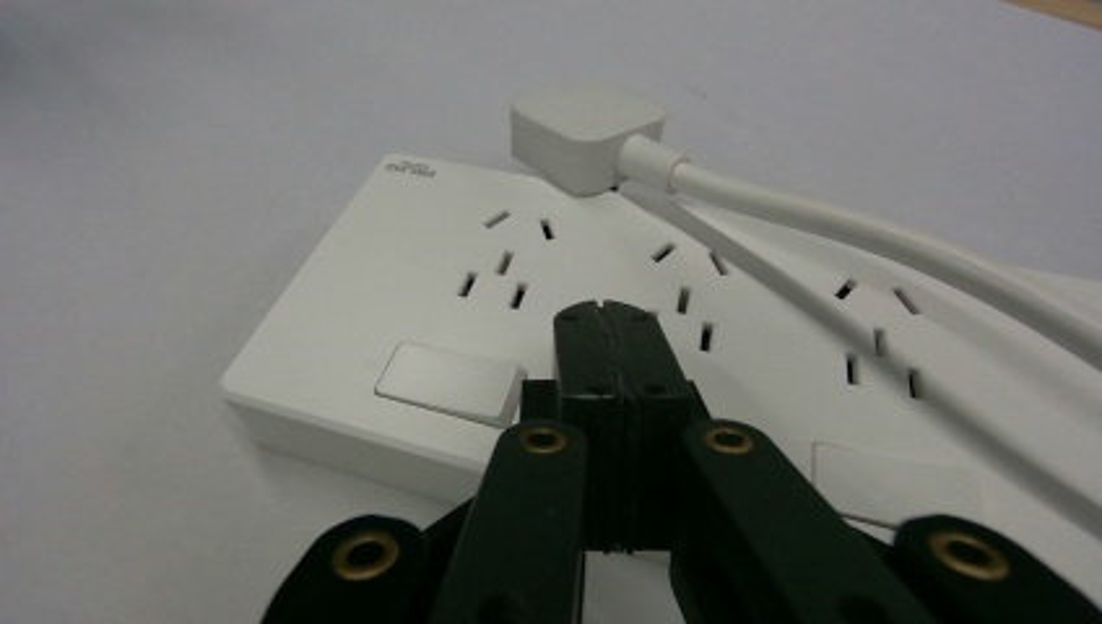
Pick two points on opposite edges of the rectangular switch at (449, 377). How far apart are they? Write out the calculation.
Actual span ≈ 1.3 cm
Edges: (442, 412), (455, 353)
Span in the image = √((455 - 442)² + (412 - 353)²) = 60 px
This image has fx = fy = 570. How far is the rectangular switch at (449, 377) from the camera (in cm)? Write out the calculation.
Distance from the camera = focal length · actual span / span in the image = 570 · 1.3 / 60 = 12.3 cm
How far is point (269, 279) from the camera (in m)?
0.167
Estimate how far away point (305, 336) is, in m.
0.126
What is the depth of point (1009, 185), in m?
0.193
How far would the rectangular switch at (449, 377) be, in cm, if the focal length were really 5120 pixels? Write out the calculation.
Distance from the camera = focal length · actual span / span in the image = 5120 · 1.3 / 60 = 110.9 cm
